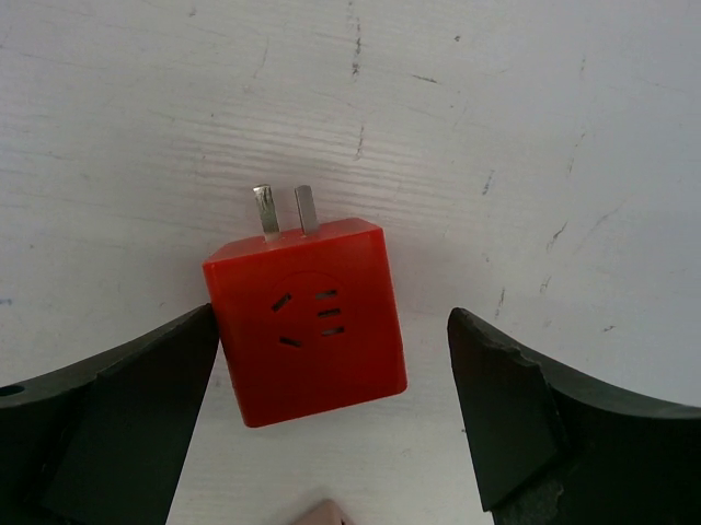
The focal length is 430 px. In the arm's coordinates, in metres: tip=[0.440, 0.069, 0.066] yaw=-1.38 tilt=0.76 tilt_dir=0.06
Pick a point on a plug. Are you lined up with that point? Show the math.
Plug: pixel (302, 295)
Where the gripper would land if lowered straight down: (332, 316)
Error right in the image ≈ -0.010 m
Error up in the image ≈ 0.010 m
Image right, in the arm's axes = (cos(yaw), sin(yaw)) = (cos(-1.38), sin(-1.38)) = (0.190, -0.982)
Image up, in the arm's axes = (-sin(yaw), cos(yaw)) = (0.982, 0.190)
Move = error right × image right + error up × image up = -0.010 × (0.190, -0.982) + 0.010 × (0.982, 0.190) = (0.008, 0.012) m
New position = tip + move = (0.440, 0.069) + (0.008, 0.012) = (0.448, 0.081) m
Length of the move = √(0.008² + 0.012²) = 0.014 m
Lined up (within 0.02 m)? 0.014 < 0.02, so yes
